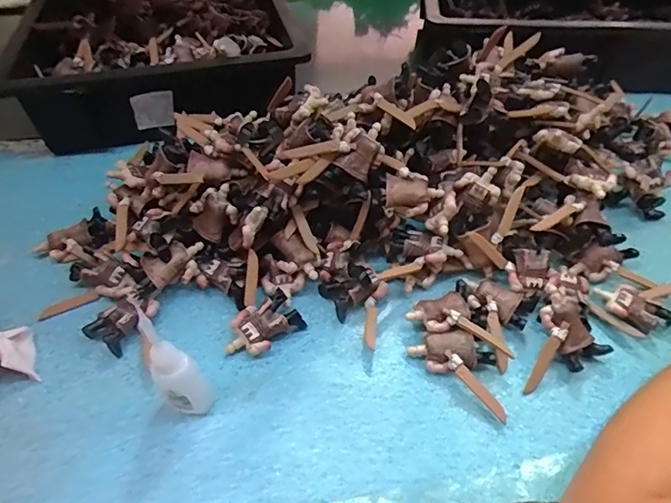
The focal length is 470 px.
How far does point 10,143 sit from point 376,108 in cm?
42.3

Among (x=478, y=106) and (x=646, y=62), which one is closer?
(x=478, y=106)

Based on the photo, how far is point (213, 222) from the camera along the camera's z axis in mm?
393

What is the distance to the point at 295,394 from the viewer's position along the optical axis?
0.34m

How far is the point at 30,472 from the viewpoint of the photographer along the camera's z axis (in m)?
0.31

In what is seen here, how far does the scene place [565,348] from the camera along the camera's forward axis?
1.143 feet

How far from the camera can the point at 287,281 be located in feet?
1.28

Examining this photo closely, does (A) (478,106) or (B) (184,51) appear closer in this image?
(A) (478,106)

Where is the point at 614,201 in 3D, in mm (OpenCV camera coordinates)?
(273, -50, 458)

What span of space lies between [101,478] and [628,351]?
0.38 meters

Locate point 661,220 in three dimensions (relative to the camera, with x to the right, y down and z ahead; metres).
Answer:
(0.319, -0.030, 0.457)

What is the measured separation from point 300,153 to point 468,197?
0.14 m

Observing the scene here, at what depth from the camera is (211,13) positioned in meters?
0.57

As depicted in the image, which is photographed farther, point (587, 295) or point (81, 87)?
point (81, 87)

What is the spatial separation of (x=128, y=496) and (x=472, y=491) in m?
0.21

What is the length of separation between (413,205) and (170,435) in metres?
0.24

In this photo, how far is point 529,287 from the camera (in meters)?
0.38

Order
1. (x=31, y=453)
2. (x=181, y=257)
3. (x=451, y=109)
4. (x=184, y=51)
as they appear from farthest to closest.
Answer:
(x=184, y=51) → (x=451, y=109) → (x=181, y=257) → (x=31, y=453)

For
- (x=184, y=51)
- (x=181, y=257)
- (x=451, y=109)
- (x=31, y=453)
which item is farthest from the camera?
(x=184, y=51)

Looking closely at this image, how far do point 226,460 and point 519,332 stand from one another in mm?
234

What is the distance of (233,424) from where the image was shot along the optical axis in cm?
32.6

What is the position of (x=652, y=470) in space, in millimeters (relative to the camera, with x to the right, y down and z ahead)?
(161, 111, 243)

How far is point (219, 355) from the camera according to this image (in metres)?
0.36
